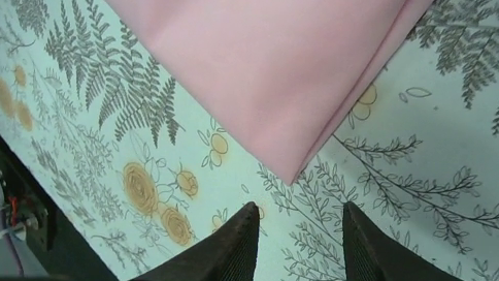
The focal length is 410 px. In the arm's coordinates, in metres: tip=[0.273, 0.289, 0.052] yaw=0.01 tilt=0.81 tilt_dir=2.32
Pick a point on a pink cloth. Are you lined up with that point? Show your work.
Pink cloth: pixel (274, 9)
Spot straight below the gripper: (351, 181)
Error right in the picture ≈ -0.025 m
Error up in the picture ≈ 0.071 m
Picture right, in the arm's axes = (cos(yaw), sin(yaw)) = (cos(0.01), sin(0.01)) = (1.000, 0.010)
Picture up, in the arm's axes = (-sin(yaw), cos(yaw)) = (-0.010, 1.000)
Move = error right × picture right + error up × picture up = -0.025 × (1.000, 0.010) + 0.071 × (-0.010, 1.000) = (-0.026, 0.071) m
Target = tip + move = (0.273, 0.289) + (-0.026, 0.071) = (0.247, 0.360) m
Length of the move = √((-0.026)² + 0.071²) = 0.076 m
Lined up (within 0.02 m)? 0.076 ≥ 0.02, so no
